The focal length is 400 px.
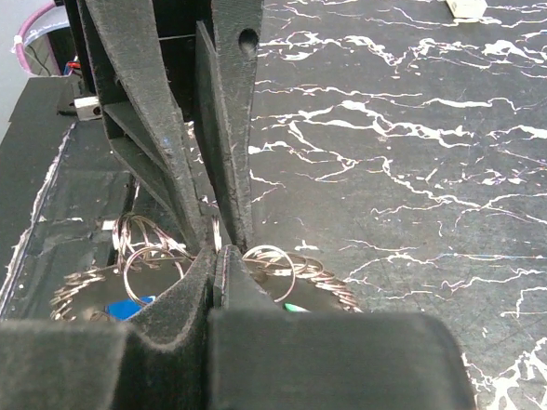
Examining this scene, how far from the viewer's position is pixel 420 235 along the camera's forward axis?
305mm

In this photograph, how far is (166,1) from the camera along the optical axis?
135mm

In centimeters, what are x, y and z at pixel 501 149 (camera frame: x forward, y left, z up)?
(36.0, -19.4, 4.8)

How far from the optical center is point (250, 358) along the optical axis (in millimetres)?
31

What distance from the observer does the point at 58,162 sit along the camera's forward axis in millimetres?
325

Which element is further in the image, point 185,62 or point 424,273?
point 424,273

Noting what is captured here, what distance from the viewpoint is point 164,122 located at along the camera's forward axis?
0.139 m

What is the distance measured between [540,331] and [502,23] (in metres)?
0.361

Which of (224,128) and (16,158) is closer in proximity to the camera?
(224,128)

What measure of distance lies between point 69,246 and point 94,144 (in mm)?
102

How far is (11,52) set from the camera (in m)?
0.407

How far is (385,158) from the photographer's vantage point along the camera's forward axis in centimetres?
34.6

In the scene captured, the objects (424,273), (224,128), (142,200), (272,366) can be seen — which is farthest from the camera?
(142,200)

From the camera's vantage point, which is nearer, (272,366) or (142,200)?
(272,366)

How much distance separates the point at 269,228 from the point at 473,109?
0.233 m

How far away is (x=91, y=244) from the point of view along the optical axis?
286mm

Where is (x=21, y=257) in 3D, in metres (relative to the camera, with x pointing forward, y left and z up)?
(0.273, 0.181, -0.037)

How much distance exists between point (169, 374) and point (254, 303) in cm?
4.1

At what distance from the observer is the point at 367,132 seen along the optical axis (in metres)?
0.363

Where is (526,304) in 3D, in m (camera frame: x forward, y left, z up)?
(0.279, -0.167, -0.066)

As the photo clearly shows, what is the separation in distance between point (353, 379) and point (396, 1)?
54.5 cm

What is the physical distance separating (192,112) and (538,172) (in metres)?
0.302

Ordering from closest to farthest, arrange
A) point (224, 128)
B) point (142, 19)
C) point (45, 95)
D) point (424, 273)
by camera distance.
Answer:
1. point (142, 19)
2. point (224, 128)
3. point (424, 273)
4. point (45, 95)
